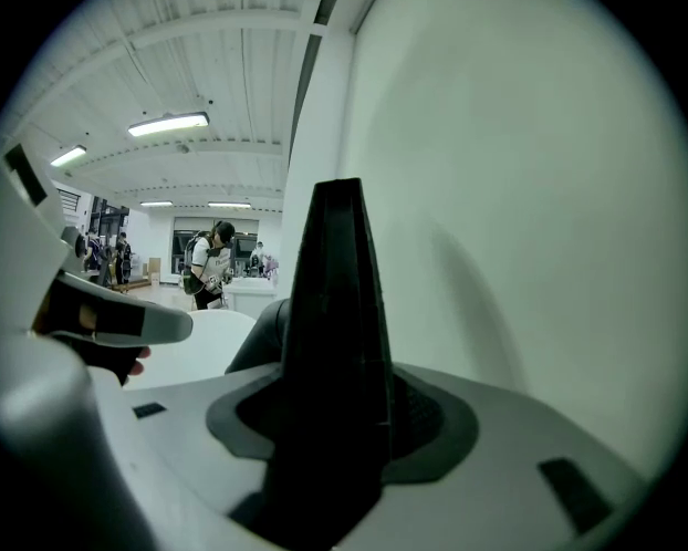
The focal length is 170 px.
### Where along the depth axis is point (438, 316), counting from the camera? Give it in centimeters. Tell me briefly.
Looking through the camera, point (438, 316) is about 13.9 cm away.

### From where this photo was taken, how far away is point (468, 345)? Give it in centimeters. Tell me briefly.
Relative to the camera, point (468, 345) sits at a depth of 10.6 cm.

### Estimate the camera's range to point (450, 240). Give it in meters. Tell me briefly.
Along the camera's viewing axis, point (450, 240) is 0.131 m out.

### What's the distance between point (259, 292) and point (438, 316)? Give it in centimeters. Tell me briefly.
Straight-line distance, point (259, 292) to point (438, 316): 155.8 cm.

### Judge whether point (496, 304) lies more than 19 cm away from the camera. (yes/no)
No.

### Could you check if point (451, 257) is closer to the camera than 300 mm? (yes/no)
Yes.

